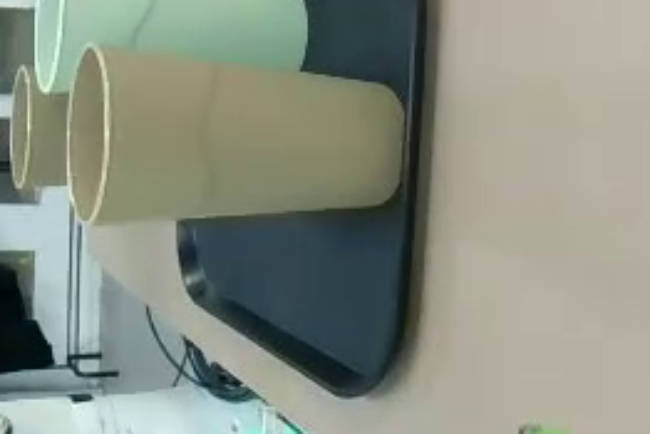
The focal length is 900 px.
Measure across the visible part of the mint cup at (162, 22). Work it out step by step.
Physical span ≈ 17.1 cm
Edge pixels: (35, 22), (306, 22)
Apparent span = 306 - 35 = 271 px
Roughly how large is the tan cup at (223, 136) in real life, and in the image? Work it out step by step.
Physical span ≈ 16.8 cm
Edge pixels: (70, 136), (403, 136)
Apparent span = 403 - 70 = 333 px
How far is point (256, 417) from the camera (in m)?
0.959
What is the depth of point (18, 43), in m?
4.132
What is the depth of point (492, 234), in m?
0.391
